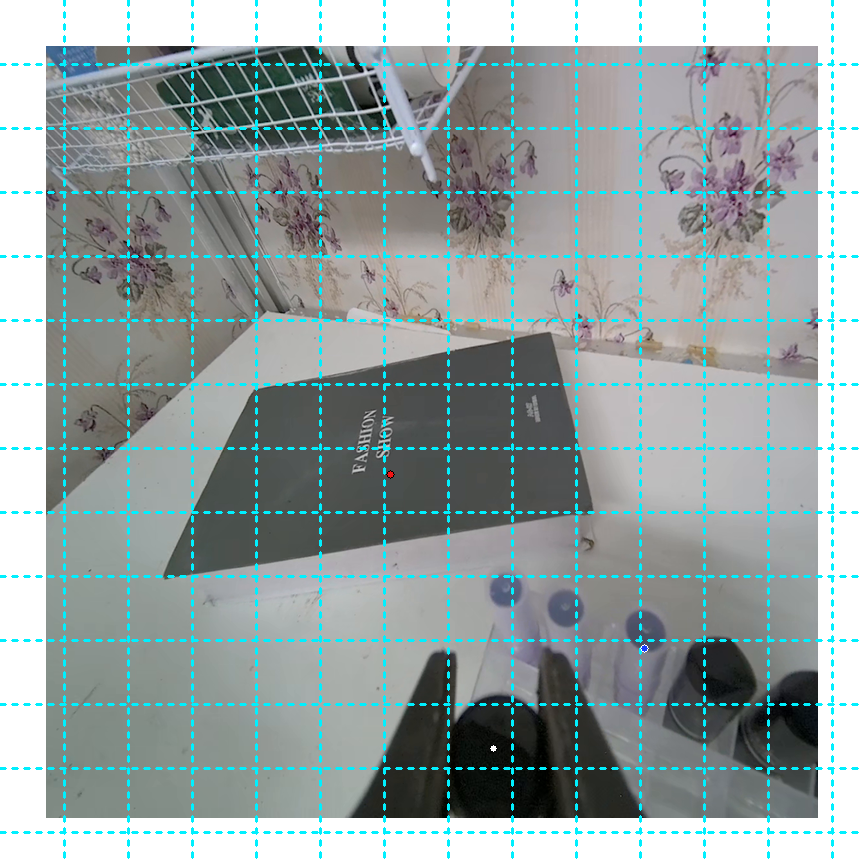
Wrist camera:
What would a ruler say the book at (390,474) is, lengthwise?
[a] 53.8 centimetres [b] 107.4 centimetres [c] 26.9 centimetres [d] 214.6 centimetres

c

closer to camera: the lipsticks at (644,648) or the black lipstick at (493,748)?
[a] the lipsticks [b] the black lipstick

b

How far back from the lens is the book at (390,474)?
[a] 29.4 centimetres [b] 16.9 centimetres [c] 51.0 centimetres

a

